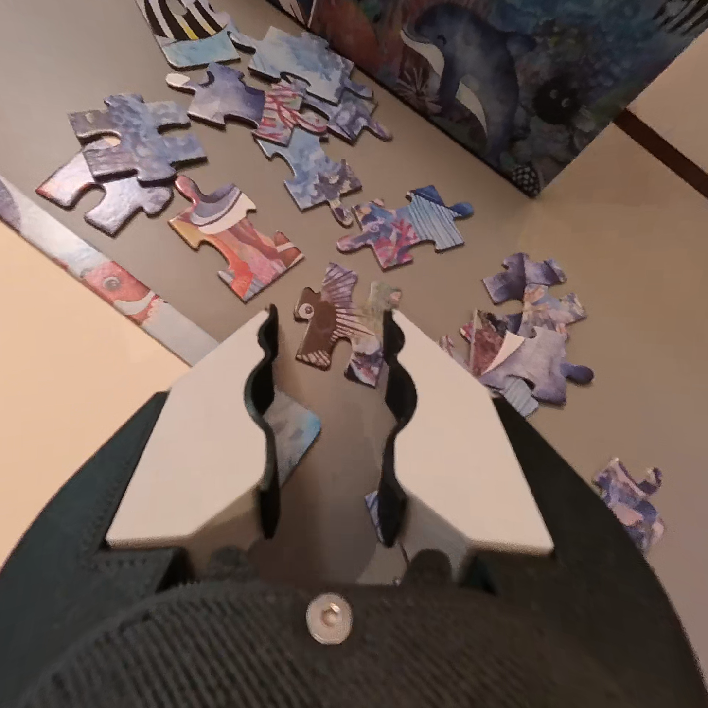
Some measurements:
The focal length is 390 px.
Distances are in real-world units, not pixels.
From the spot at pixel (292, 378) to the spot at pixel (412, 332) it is 6 cm.
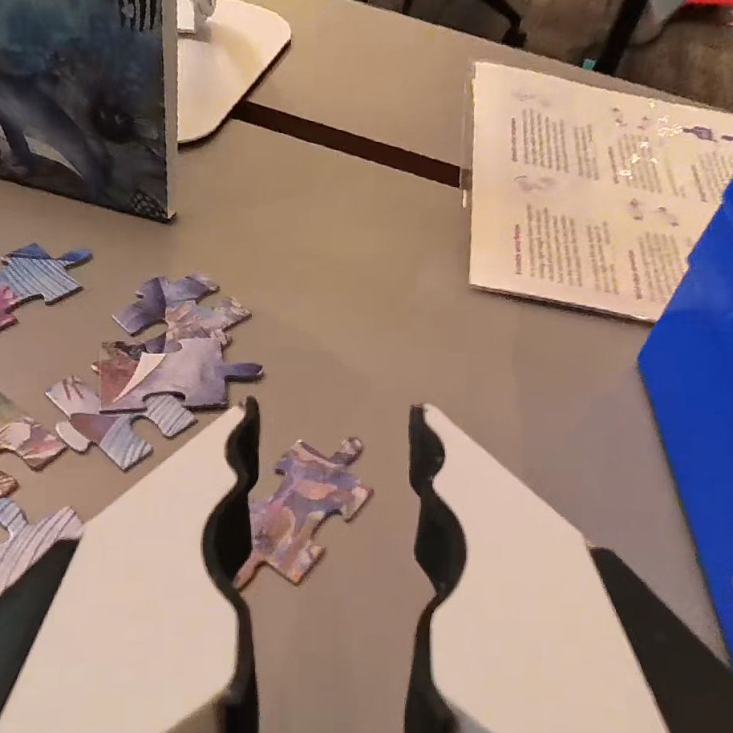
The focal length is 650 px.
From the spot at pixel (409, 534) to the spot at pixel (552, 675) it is 15 cm.
